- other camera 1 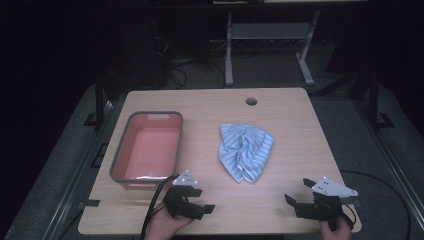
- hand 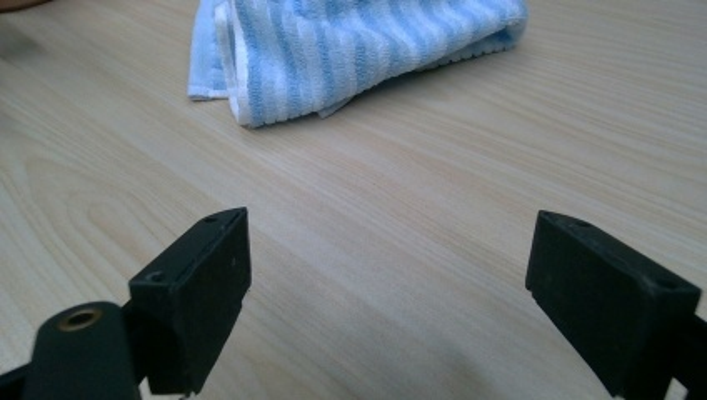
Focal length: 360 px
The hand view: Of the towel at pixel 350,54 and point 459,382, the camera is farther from the towel at pixel 350,54.
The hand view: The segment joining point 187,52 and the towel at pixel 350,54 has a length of 0.127 metres.
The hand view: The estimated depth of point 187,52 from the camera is 0.245 metres.
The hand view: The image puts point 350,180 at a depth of 0.173 metres.
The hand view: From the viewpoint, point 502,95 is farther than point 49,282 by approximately 0.077 metres.
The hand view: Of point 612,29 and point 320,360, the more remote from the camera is point 612,29.
